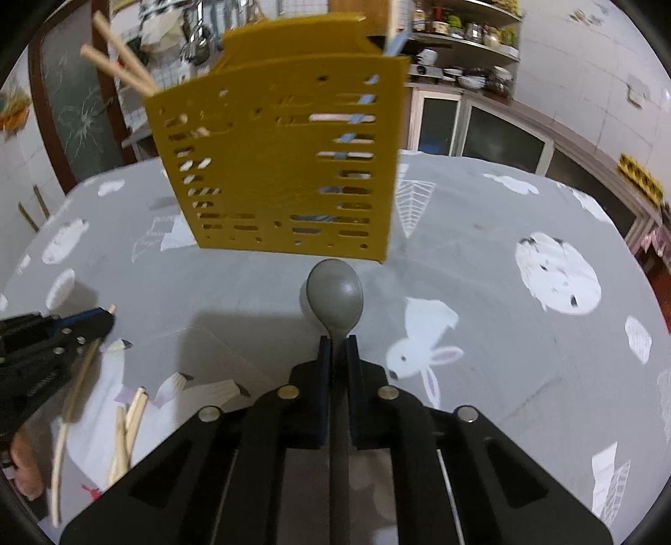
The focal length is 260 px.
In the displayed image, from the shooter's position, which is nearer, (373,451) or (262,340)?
(373,451)

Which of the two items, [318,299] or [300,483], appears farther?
[318,299]

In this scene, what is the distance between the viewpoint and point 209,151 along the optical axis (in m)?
0.13

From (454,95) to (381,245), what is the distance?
1306 mm

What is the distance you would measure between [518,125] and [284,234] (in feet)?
3.90

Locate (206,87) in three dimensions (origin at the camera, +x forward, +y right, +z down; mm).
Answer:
(95, -68, -98)

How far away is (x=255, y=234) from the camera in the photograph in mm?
173

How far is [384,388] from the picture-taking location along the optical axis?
78 mm

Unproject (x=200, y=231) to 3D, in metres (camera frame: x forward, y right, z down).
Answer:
(0.178, -0.105, -0.034)

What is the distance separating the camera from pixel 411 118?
101.1 centimetres

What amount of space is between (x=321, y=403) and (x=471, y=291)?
0.417 ft

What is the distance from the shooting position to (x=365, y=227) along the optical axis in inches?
6.22

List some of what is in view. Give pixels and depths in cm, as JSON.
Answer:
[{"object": "yellow holder", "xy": [285, 167], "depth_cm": 13.3}]

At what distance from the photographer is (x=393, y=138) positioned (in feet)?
0.37

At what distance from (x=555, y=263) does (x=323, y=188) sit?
0.21 meters

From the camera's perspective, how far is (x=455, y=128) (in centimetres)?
111.5

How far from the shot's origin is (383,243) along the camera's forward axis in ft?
0.54

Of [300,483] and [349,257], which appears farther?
[349,257]
